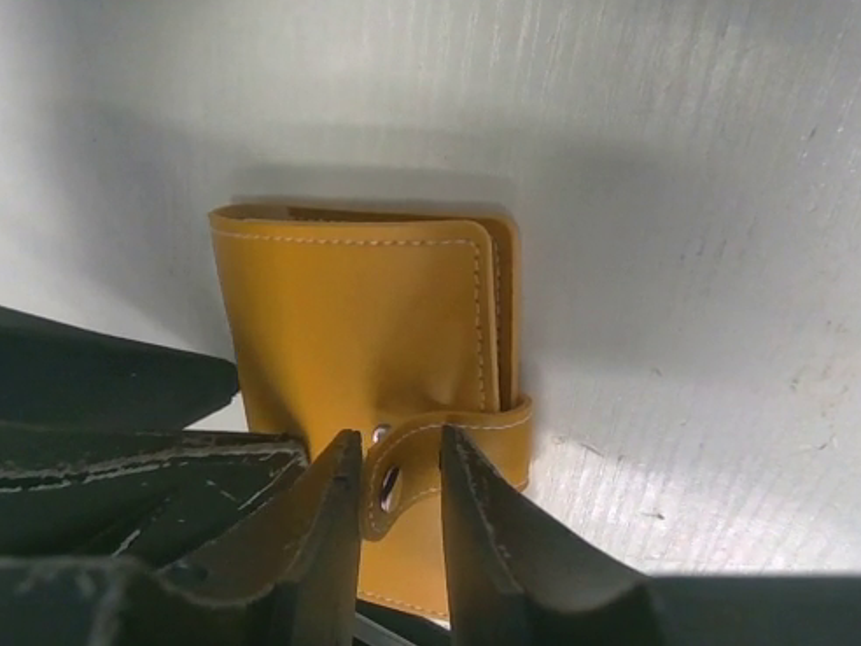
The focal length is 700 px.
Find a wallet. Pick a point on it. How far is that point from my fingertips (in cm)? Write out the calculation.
Where the fingertips would meet: at (398, 442), depth ≈ 14.9 cm
Wallet: at (373, 321), depth ≈ 15.8 cm
Forward = object depth - fingertip depth = 15.8 - 14.9 = 0.9 cm
Right of the fingertips ≈ -0.6 cm
Down from the fingertips ≈ -2.6 cm
Straight-line distance = sqrt(forward^2 + right^2 + down^2) = sqrt(0.9^2 + (-0.6)^2 + (-2.6)^2) = 2.8 cm
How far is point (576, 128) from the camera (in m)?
0.133
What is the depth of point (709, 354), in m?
0.138
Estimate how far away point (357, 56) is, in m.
0.150
